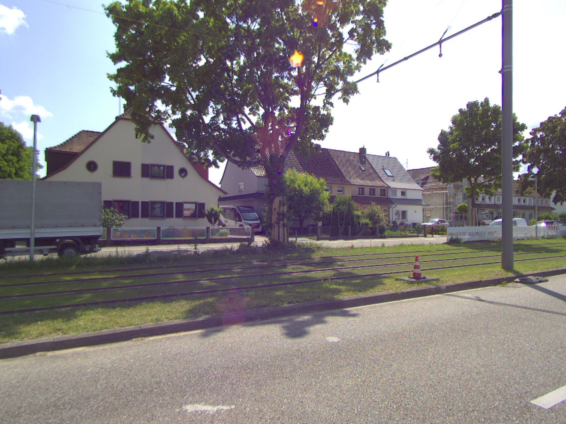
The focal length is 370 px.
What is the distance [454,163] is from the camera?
84.3ft

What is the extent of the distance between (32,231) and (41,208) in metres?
0.82

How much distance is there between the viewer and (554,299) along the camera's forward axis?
7136 mm

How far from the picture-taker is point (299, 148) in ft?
63.6

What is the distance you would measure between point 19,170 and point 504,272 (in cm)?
4455

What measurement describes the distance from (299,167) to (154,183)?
721 inches

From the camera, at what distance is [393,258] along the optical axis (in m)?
14.2

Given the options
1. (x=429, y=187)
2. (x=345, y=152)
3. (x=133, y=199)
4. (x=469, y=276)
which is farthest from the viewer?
(x=429, y=187)

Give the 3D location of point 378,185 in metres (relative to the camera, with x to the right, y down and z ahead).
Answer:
(12.01, -3.25, 47.21)

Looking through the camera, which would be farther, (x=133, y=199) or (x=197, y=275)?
(x=133, y=199)

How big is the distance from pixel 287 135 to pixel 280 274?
1258 cm

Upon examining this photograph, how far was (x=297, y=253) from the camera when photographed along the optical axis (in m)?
15.2

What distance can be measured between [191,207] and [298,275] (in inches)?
866

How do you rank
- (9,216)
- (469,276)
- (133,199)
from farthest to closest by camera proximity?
(133,199) → (9,216) → (469,276)

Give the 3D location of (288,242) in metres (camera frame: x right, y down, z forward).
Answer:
(0.25, 1.40, 17.46)

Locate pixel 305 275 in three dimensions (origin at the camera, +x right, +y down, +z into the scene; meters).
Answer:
(0.58, 1.61, 9.66)

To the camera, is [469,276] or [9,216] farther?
[9,216]

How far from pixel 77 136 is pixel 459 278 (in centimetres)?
2861

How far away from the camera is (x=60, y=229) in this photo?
12.6 metres

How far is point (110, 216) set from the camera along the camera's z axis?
71.5 ft

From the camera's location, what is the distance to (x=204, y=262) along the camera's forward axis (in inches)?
467

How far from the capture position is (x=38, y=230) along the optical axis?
12.2 meters

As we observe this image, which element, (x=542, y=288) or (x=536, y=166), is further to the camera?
(x=536, y=166)
